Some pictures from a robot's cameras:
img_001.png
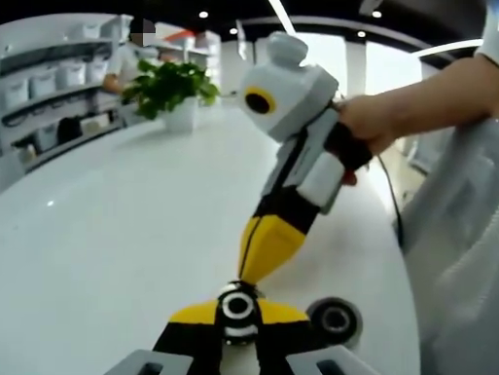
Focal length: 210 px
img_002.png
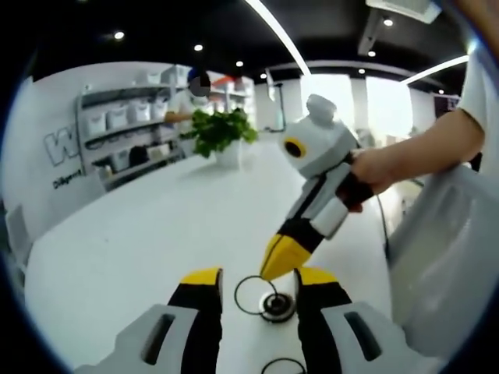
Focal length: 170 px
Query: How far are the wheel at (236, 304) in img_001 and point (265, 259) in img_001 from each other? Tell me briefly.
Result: Looks like 34 millimeters.
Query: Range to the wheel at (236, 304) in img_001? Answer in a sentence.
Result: The camera is 114 millimeters from the wheel at (236, 304) in img_001.
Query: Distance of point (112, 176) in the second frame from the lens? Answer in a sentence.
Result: I'd estimate 1426 millimeters.
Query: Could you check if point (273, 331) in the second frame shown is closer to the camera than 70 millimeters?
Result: No
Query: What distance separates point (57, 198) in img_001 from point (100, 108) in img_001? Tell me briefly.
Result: 2607 millimeters
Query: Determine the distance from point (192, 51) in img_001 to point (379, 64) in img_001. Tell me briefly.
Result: Estimated: 4100 millimeters.
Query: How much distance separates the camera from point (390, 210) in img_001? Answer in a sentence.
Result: That's 245 millimeters.
